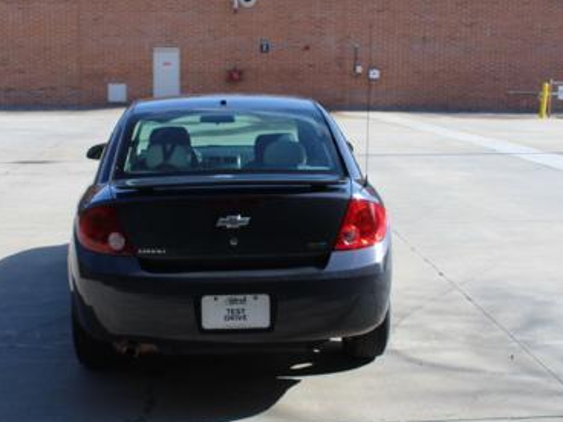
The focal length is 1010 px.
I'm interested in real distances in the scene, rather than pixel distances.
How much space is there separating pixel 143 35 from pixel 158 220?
33106mm

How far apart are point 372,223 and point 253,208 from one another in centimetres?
65

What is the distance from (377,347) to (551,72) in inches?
1383

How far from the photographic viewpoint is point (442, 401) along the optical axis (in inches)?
207

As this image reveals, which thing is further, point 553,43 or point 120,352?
point 553,43

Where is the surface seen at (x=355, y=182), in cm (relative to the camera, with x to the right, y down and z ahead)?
(40, -15, 549)

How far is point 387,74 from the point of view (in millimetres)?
38212

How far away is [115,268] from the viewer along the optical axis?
4.93 meters

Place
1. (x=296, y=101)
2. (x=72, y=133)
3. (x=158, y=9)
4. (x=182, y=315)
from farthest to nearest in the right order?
(x=158, y=9), (x=72, y=133), (x=296, y=101), (x=182, y=315)

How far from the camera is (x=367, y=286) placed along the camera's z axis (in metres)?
5.03

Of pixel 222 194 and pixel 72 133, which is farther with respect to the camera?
pixel 72 133

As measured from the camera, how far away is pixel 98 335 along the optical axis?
504 centimetres

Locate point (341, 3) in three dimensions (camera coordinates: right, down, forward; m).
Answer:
(2.21, -7.63, 37.49)

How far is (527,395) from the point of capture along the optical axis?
5.36m

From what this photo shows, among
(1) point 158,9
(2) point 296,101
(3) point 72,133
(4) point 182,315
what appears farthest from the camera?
(1) point 158,9

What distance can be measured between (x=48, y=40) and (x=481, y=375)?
3360 cm

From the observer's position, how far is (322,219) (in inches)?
197

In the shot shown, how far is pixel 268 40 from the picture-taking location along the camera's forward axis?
37.3 meters

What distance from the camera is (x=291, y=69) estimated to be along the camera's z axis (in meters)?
37.7

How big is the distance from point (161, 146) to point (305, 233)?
1301 mm

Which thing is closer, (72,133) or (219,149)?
(219,149)

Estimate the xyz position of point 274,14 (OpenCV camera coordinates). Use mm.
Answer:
(-263, -7235, 37372)

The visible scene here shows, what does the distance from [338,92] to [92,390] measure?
33.1m
